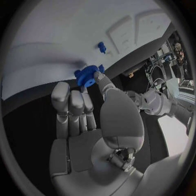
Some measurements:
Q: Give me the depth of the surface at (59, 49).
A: 6.4 cm
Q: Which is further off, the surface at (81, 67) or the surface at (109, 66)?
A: the surface at (109, 66)
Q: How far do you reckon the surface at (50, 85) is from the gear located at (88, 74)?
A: 13.7 cm
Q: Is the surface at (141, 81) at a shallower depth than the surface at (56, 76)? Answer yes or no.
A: no
